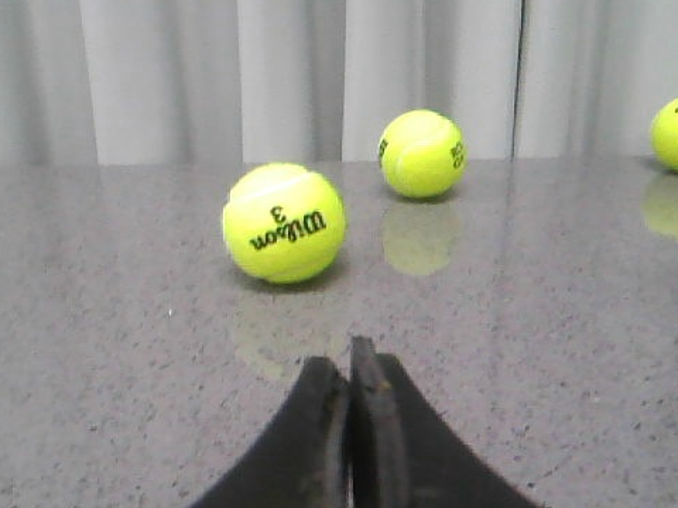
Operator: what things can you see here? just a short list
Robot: tennis balls, speckled grey surface, pale ridged backdrop, dark gripper
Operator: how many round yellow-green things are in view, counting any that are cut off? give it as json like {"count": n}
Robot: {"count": 3}
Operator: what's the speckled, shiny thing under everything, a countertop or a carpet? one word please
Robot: countertop
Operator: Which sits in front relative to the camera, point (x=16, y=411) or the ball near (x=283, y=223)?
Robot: point (x=16, y=411)
